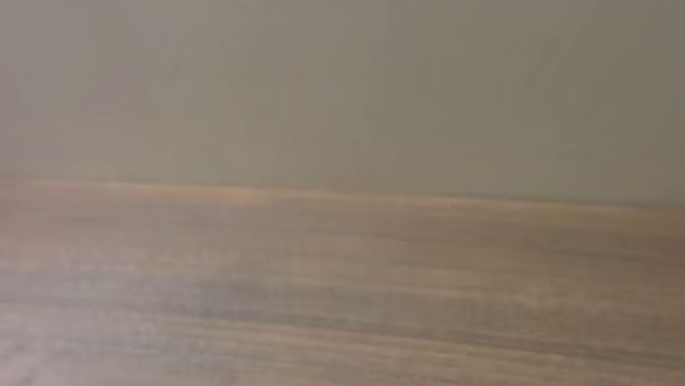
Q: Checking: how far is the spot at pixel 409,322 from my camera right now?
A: 462 mm
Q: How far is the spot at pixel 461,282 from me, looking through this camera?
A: 502 mm
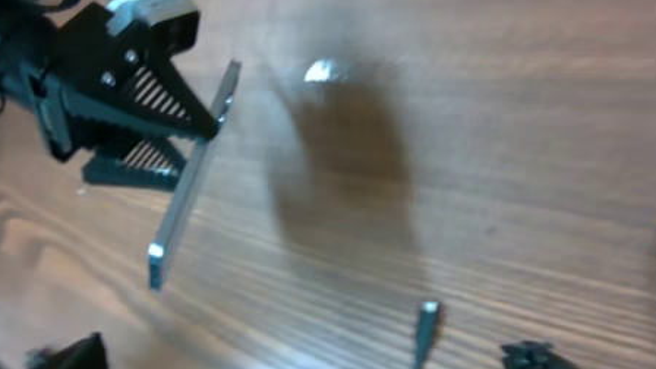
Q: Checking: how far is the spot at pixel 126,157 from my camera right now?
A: 335 mm
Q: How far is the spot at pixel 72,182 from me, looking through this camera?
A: 598 mm
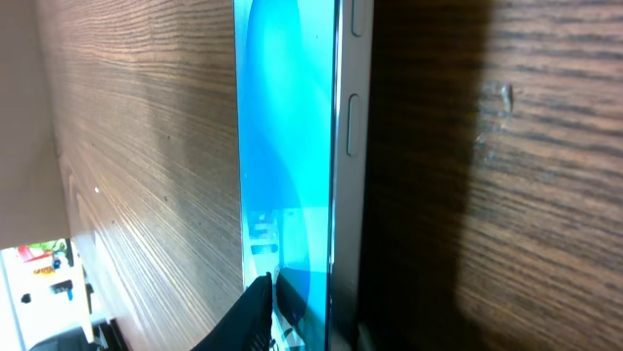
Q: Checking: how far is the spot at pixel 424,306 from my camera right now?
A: 80 mm
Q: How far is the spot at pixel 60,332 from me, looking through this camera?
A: 2183 mm
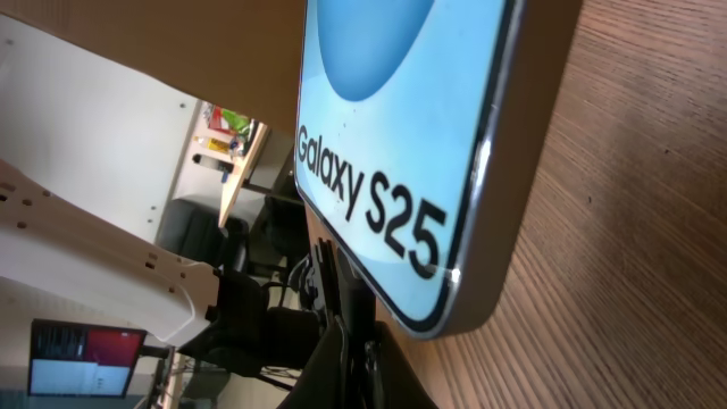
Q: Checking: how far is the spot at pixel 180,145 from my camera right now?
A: 2463 mm
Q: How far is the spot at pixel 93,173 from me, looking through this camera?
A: 2404 mm
